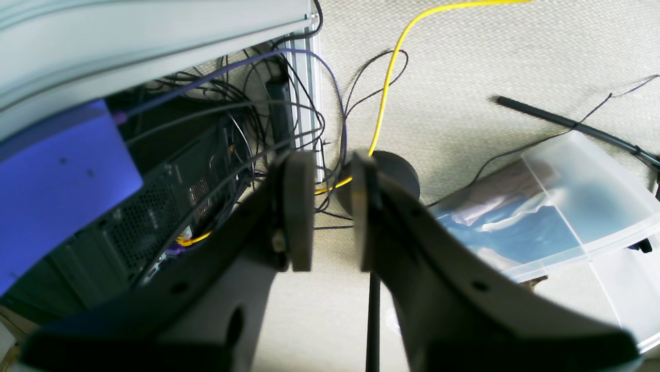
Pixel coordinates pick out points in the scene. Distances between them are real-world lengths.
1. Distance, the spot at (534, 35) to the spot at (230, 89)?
63.4 cm
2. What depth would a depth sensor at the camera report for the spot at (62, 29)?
12.2 cm
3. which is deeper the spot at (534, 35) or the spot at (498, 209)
the spot at (498, 209)
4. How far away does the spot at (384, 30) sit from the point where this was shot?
55.1 cm
